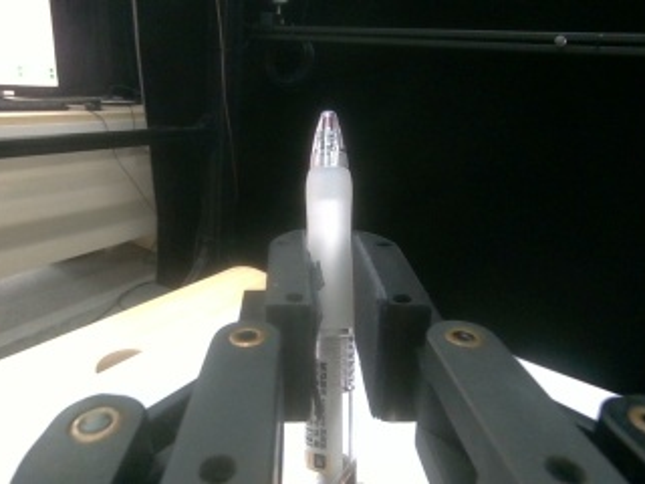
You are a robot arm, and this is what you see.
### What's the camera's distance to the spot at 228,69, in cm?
121.5 cm

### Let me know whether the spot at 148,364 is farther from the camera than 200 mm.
yes

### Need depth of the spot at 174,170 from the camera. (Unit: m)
1.393 m

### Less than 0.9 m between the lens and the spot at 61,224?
no

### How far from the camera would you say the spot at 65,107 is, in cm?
139.1 cm

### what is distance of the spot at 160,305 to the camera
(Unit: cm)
49.8 cm

